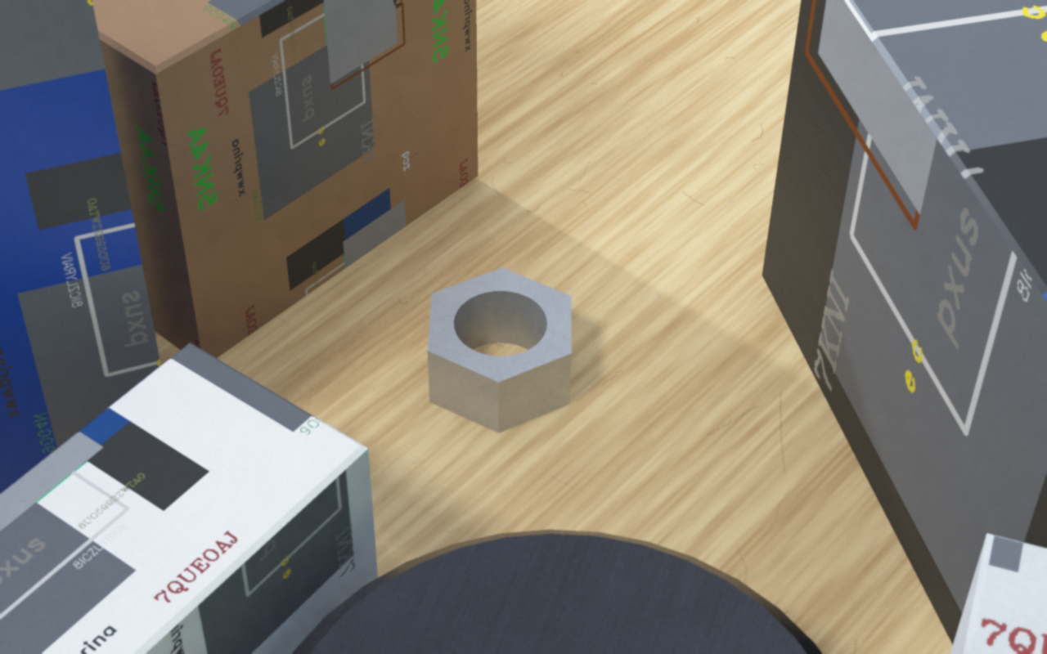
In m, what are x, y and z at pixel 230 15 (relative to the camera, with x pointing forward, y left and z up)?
(0.296, 0.048, 0.051)

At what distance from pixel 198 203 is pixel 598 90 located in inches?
4.62

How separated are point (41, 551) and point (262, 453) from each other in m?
0.034

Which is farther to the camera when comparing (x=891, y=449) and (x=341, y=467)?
(x=891, y=449)

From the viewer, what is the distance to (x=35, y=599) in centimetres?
24.2

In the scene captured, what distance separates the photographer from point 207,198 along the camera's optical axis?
0.311 meters

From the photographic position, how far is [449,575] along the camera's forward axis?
0.257m

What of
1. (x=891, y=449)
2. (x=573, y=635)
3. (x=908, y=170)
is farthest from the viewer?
(x=891, y=449)

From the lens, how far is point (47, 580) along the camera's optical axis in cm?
24.4

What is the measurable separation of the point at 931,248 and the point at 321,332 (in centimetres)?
12.2

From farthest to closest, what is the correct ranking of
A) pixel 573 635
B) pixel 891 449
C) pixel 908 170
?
pixel 891 449 > pixel 908 170 > pixel 573 635

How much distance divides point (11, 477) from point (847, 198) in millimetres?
147

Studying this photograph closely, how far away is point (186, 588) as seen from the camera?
0.244m

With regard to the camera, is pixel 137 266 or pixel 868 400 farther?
pixel 868 400

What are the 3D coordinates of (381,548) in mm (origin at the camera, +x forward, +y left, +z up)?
(304, 24, -38)

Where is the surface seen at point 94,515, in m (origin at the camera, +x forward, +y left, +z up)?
(0.252, 0.060, -0.027)

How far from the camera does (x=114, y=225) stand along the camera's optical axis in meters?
0.270

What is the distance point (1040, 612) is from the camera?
20.7 centimetres

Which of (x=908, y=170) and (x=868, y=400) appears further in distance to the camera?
(x=868, y=400)

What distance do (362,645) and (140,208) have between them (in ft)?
0.342

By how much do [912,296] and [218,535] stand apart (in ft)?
0.373

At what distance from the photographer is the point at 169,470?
259 mm

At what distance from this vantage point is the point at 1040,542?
25.3 cm
